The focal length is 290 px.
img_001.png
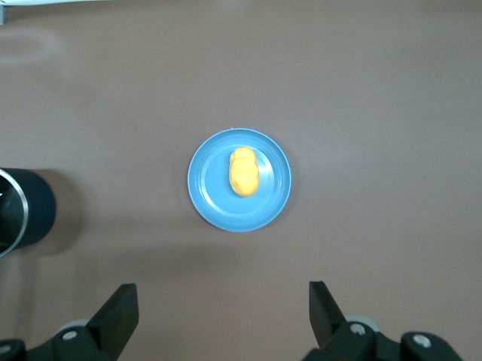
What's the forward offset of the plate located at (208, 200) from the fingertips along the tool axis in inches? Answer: ~15.9 in
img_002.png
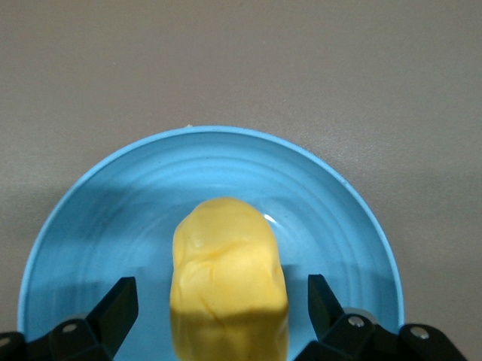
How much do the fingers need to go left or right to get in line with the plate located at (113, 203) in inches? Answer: 2.4 in left
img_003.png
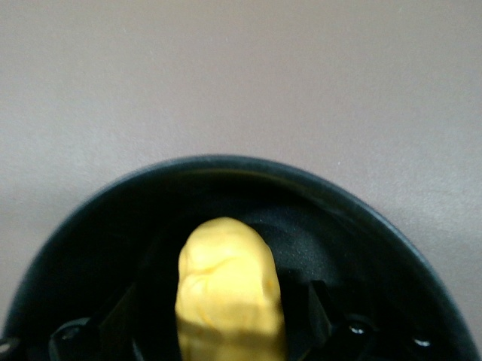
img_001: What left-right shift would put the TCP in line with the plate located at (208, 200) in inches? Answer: 2.1 in left
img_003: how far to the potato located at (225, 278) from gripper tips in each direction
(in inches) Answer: 0.1 in right, 0.7 in up, 1.1 in back
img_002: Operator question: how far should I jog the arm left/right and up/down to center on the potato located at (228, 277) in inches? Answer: 0.2 in right, 1.1 in up
